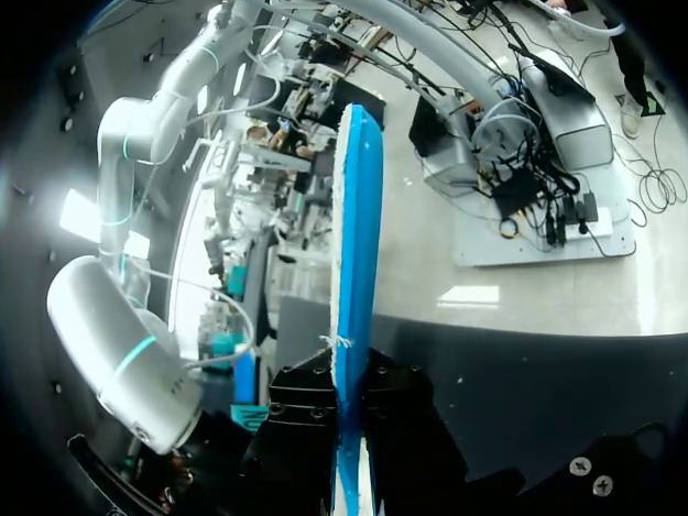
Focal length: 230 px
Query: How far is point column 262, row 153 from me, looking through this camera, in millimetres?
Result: Approximately 1861 millimetres.
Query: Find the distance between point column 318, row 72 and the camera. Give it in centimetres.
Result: About 330.9 centimetres from the camera.
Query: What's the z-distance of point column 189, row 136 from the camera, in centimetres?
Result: I'd say 397.7 centimetres.
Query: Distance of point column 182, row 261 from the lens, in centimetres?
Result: 430.2 centimetres, roughly.
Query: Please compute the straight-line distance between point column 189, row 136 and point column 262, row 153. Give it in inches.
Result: ~157.8 inches
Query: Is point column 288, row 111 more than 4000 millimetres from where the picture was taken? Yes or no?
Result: No.
